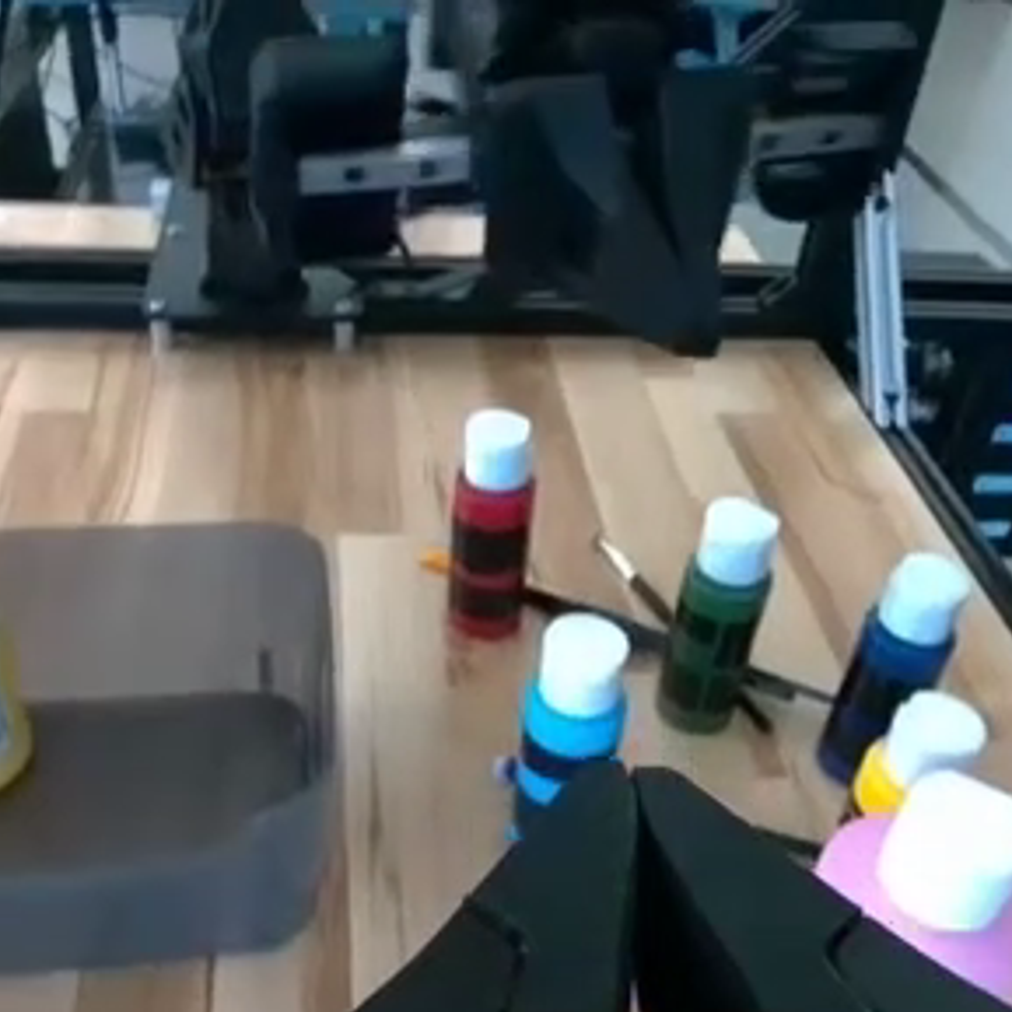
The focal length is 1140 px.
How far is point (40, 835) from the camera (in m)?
0.406
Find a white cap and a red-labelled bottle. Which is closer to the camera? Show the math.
White cap: at (957, 856), depth ≈ 22.8 cm
Red-labelled bottle: at (491, 537), depth ≈ 47.2 cm
Compare the depths: 22.8 < 47.2
Closer: white cap
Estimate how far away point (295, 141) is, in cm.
29.5
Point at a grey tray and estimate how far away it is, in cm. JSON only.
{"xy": [162, 716], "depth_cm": 45.4}
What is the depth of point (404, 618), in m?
0.513
